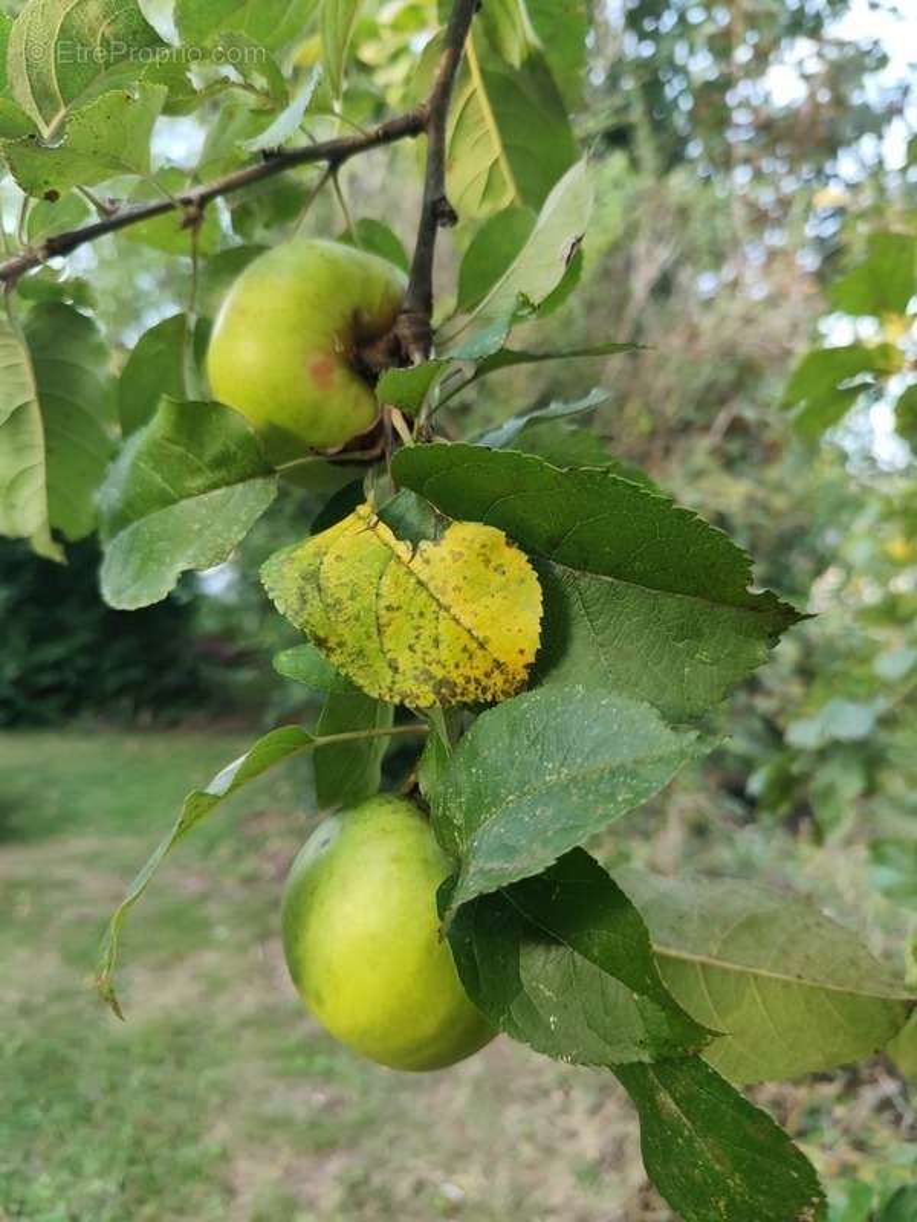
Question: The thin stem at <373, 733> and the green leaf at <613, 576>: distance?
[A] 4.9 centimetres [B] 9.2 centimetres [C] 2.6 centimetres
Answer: B

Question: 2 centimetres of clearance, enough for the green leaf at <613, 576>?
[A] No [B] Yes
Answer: A

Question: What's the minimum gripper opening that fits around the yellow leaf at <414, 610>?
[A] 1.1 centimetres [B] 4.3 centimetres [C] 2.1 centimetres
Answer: B

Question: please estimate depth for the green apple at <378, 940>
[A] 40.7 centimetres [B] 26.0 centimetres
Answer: A

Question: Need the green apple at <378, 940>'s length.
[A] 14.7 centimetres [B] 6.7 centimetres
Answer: B

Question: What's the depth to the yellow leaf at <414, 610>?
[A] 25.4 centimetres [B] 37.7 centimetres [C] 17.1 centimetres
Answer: B

